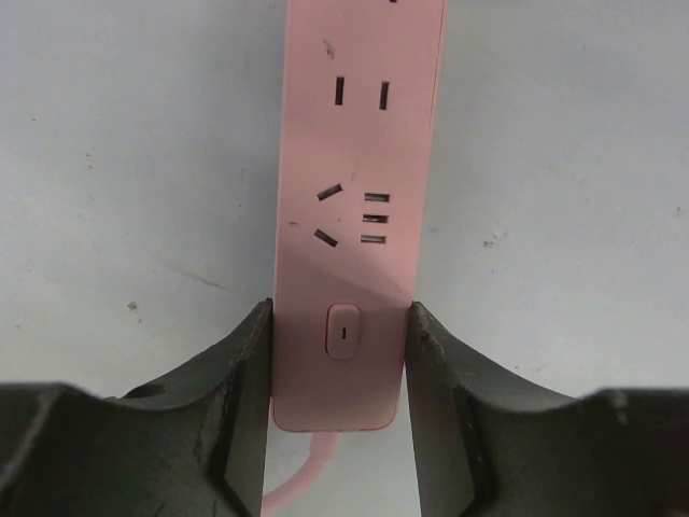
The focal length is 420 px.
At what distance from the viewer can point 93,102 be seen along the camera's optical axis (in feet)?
0.514

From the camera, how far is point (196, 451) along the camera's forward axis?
6.9 centimetres

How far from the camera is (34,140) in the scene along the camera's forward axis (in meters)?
0.162

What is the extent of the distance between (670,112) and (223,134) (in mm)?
153

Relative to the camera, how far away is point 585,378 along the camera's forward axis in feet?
0.524

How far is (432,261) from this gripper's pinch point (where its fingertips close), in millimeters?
38

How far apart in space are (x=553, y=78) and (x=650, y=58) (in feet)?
0.098

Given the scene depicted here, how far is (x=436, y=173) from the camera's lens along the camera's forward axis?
0.489 ft

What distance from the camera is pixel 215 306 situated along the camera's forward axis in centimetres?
17.0

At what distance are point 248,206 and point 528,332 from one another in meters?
0.116

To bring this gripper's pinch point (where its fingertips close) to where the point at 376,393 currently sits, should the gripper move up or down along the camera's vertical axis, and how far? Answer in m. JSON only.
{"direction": "down", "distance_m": 0.027}

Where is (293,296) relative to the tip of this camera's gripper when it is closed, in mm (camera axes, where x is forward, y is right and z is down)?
(-16, -15, -7)

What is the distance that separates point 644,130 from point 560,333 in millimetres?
75

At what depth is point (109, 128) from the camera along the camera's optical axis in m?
0.158

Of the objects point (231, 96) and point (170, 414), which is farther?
point (231, 96)

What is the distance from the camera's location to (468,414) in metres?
0.070

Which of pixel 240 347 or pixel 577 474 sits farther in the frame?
pixel 240 347

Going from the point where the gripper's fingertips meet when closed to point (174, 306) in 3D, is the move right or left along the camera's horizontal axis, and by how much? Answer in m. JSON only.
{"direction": "left", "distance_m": 0.069}

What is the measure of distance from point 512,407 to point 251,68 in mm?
139

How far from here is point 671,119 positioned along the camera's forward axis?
0.137 metres

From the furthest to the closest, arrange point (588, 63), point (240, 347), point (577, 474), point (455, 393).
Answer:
point (588, 63)
point (240, 347)
point (455, 393)
point (577, 474)

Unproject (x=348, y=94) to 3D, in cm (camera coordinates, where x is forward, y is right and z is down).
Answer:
(12.3, 0.0, -4.9)

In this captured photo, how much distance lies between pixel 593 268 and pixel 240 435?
5.17 inches

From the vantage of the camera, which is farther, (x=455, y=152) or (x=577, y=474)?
(x=455, y=152)

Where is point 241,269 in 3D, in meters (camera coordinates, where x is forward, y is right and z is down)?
(0.165, -0.042, 0.003)

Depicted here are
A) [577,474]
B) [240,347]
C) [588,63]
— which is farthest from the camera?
[588,63]

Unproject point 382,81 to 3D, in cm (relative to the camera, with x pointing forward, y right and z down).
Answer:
(12.3, 1.0, -5.3)
